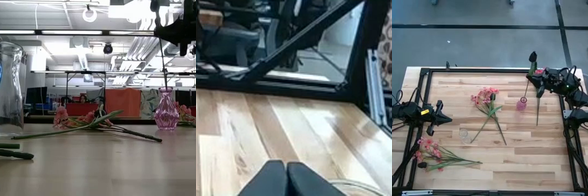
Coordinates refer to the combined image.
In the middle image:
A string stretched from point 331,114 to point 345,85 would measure 10.1 centimeters.
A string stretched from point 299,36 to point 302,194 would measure 69.8 centimeters.
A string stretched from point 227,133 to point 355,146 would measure 19.4 centimeters.
